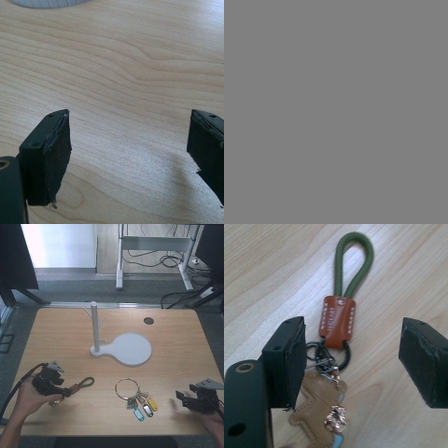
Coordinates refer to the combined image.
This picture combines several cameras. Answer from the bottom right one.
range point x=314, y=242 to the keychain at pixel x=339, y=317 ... 7.6 cm
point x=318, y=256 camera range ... 17.6 cm
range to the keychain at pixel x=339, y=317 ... 15.6 cm
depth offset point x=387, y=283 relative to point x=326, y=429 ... 3.2 cm
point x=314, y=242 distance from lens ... 17.9 cm
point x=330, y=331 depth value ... 15.5 cm
